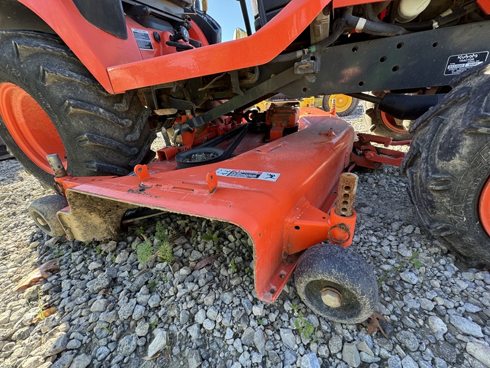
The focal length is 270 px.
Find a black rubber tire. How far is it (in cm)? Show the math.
Position in the image: (338, 278)
Edges: (301, 256), (373, 310)
Size in pixels = sqrt((373 - 301)**2 + (310 - 256)**2) = 90 px
Real size ~ 20.9 cm
Distance from the camera = focal length * real size / size in pixels = 270 * 20.9 / 90 = 62.7 cm
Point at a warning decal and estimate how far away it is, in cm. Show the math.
Position in the image: (248, 174)
Edges: (216, 172), (278, 176)
Size in pixels = sqrt((278 - 216)**2 + (176 - 172)**2) = 62 px
Real size ~ 18.7 cm
Distance from the camera = focal length * real size / size in pixels = 270 * 18.7 / 62 = 81.4 cm
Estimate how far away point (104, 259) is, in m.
0.967
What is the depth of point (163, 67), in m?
0.841
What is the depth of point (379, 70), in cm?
85.5
